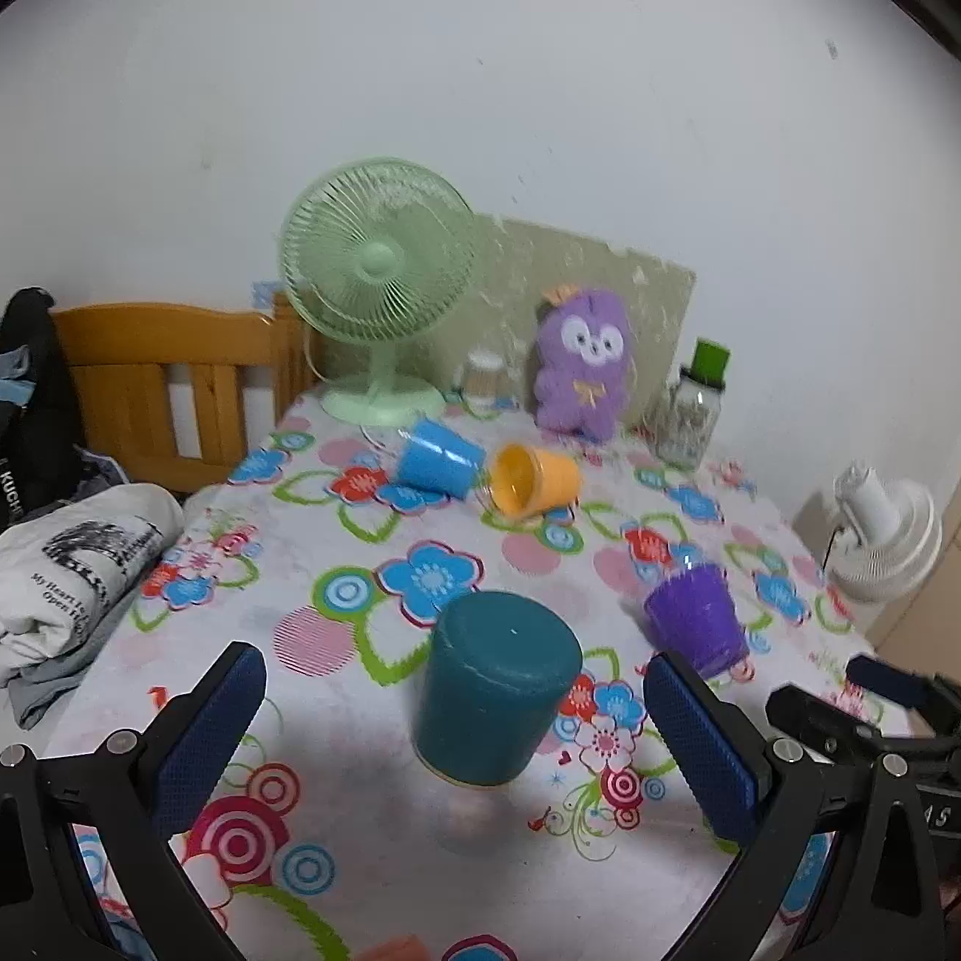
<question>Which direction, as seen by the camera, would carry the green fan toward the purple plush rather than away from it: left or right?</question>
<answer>Right</answer>
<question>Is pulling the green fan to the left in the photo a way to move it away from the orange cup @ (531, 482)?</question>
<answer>Yes</answer>
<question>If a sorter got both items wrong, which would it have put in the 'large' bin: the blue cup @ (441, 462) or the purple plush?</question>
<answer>The blue cup</answer>
